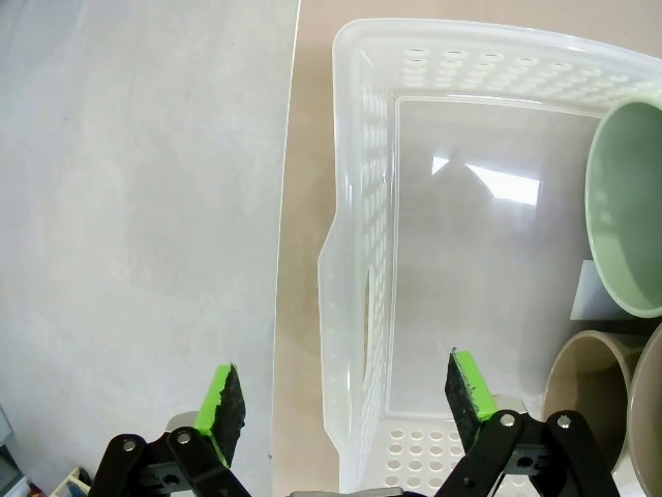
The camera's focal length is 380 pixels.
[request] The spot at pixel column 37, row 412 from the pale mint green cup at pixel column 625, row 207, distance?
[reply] approx. 300.7 centimeters
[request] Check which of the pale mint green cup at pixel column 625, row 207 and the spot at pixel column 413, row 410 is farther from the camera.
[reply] the spot at pixel column 413, row 410
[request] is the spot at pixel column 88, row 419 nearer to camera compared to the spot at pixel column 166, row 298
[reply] no
